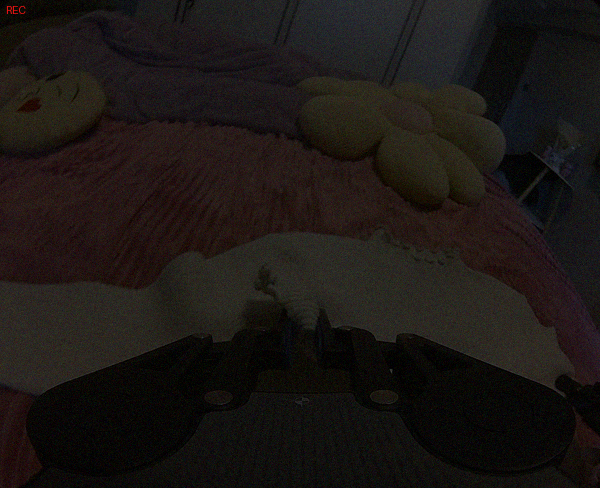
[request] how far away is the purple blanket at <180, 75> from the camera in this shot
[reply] approx. 0.518 m
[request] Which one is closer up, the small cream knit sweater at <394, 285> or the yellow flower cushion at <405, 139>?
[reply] the small cream knit sweater
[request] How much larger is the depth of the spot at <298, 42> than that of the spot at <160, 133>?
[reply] approx. 1.124 m
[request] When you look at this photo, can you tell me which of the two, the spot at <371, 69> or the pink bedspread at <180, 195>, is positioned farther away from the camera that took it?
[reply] the spot at <371, 69>
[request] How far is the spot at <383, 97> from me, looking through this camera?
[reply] approx. 0.617 m
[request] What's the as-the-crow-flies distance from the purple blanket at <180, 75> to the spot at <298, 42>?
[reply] approx. 1.434 m
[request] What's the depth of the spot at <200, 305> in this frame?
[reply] approx. 0.184 m
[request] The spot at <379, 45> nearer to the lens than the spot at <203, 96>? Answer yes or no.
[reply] no
